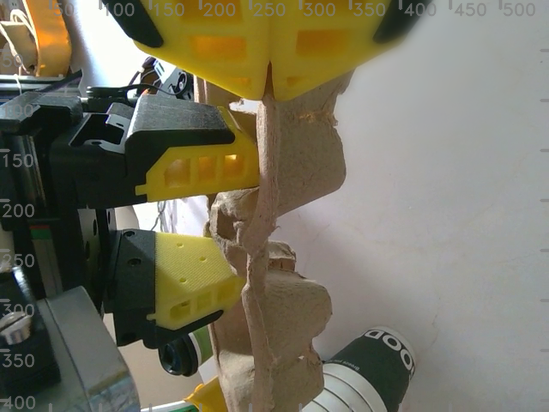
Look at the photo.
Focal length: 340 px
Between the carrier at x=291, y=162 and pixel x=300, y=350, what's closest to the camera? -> The carrier at x=291, y=162 is the nearer one.
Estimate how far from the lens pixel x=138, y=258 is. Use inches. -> About 6.5 inches.
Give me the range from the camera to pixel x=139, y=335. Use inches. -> 5.8 inches or so.
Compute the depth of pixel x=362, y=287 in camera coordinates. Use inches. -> Its depth is about 15.2 inches.
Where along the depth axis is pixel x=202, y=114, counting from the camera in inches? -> It's about 5.2 inches away.
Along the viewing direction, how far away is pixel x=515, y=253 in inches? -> Pixel x=515, y=253 sits about 10.8 inches away.
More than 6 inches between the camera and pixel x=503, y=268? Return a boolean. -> True
